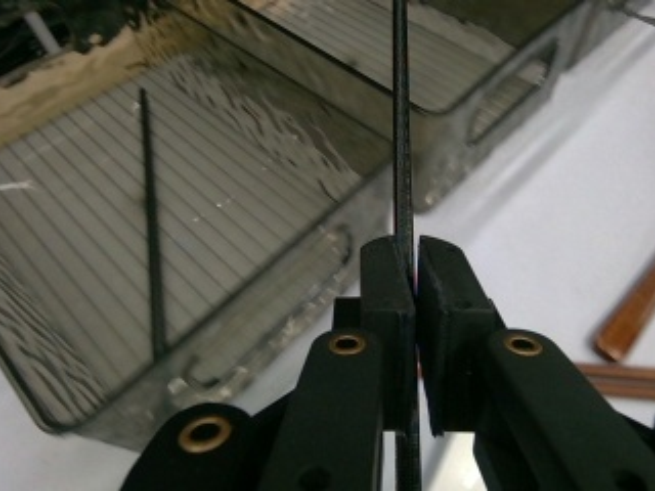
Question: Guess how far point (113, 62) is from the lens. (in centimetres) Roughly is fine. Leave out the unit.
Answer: 33

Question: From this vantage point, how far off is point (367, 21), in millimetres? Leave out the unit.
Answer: 360

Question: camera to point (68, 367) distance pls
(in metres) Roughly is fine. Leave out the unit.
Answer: 0.20

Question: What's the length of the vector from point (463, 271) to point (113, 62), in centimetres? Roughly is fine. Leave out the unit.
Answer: 34

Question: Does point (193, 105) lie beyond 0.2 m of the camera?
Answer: yes

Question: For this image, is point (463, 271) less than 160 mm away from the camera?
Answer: yes

